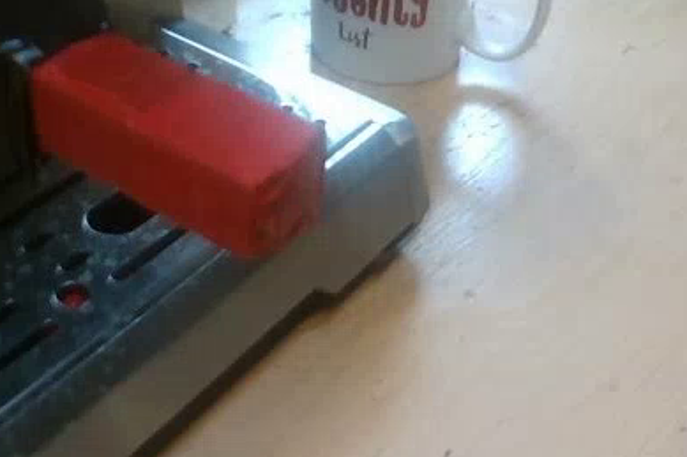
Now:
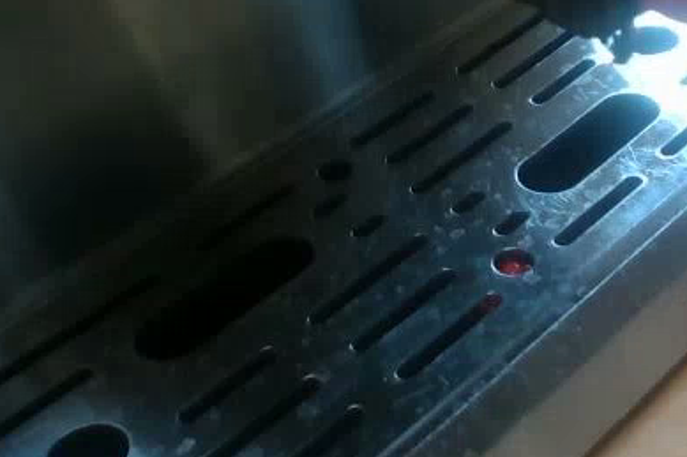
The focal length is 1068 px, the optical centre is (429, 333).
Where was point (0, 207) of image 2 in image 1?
out of view
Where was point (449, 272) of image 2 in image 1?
[13, 304]
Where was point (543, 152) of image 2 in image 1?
[112, 198]
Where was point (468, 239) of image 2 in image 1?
[35, 274]
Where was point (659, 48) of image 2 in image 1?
hidden
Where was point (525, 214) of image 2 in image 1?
[87, 253]
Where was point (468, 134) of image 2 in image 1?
[46, 181]
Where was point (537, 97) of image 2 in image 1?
hidden
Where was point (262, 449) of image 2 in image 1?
out of view
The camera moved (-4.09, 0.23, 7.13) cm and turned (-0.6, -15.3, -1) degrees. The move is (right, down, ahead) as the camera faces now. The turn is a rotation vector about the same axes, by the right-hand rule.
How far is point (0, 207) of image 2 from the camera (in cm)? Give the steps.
Match in image 1: out of view, so can't triangulate
Estimated depth ~ 26.3 cm
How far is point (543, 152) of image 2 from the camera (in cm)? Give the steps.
Match in image 1: (112, 198)
Lens distortion: small
With the camera's turn undone = (112, 198) rotated by (0.6, 15.3, 1) degrees = (408, 189)
Parallax in x = 408 - 543 = -135 px
Pixels from centre = 408 - 429 = -21 px
Depth = (focal length * move right - pixels from centre * move ahead) / parallax = (1068 * (-4.09) - (-21) * 7.13) / (-135) = (-4368.12 - (-149.73)) / (-135) = -4218.39 / (-135) = 31.2 cm
